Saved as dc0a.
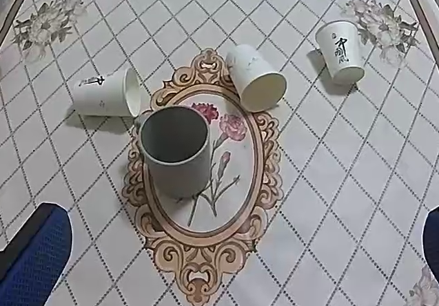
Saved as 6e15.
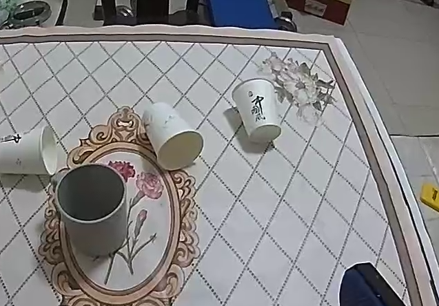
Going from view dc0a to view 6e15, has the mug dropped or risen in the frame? dropped
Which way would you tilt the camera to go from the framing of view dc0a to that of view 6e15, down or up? up
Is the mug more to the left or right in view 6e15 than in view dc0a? left
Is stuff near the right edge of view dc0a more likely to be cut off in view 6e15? no
